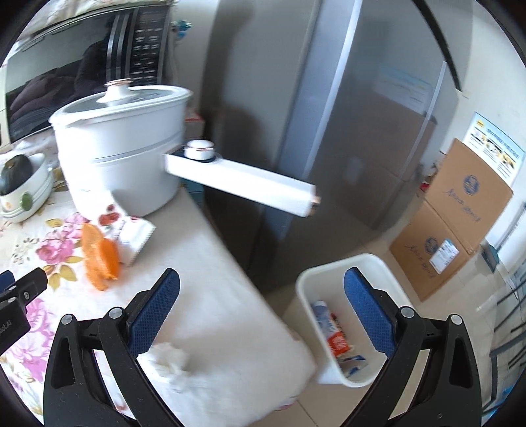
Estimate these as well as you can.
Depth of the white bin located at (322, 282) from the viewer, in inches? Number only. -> 15
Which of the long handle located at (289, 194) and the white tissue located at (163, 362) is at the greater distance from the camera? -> long handle
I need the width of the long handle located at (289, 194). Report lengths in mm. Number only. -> 40
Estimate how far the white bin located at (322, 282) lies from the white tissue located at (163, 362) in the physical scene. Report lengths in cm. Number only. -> 32
